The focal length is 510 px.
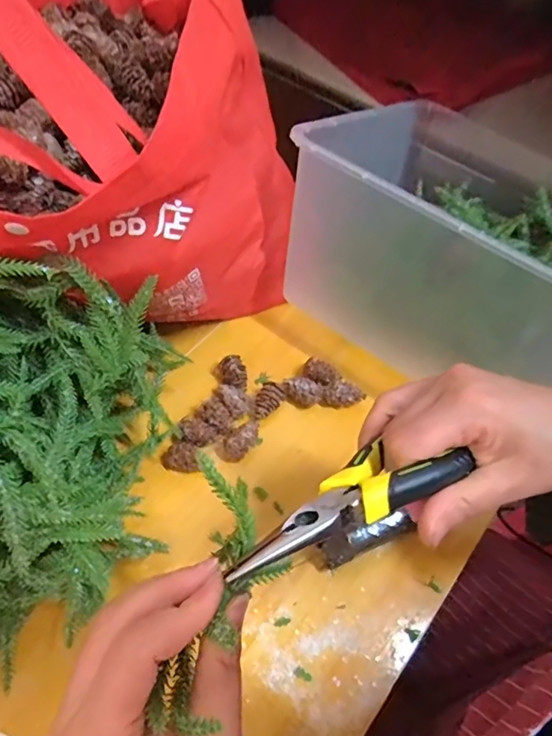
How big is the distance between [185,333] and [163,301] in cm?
8.0

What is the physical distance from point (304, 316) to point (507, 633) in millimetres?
318

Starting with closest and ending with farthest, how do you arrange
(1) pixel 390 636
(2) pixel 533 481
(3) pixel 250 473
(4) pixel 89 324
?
(2) pixel 533 481 → (4) pixel 89 324 → (1) pixel 390 636 → (3) pixel 250 473

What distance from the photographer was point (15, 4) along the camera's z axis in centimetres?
23.1

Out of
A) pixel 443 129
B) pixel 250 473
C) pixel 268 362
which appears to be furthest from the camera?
pixel 443 129

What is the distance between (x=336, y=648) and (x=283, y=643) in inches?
1.49

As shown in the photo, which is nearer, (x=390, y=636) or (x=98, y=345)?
(x=98, y=345)

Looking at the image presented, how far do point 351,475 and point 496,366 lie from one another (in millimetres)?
312

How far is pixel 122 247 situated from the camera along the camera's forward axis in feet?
1.12

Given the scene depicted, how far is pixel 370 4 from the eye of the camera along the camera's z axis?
2.145ft

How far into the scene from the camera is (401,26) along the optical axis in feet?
2.11

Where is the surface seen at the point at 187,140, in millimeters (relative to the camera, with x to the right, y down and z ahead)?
(-53, -135, 315)

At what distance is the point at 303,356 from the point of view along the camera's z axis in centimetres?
48.7

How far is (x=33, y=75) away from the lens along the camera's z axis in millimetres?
246

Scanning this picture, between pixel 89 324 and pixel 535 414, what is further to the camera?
pixel 89 324

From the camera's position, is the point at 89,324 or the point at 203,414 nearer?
the point at 89,324

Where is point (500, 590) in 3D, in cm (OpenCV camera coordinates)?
(19.1, 19.0, 42.7)

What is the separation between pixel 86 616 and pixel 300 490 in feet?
0.60

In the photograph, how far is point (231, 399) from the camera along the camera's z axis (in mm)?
438

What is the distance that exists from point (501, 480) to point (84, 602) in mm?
269

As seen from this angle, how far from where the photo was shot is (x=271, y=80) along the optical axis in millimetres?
667

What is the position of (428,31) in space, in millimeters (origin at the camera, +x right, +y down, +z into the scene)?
(173, -382, 612)

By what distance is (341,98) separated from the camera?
64.6 cm
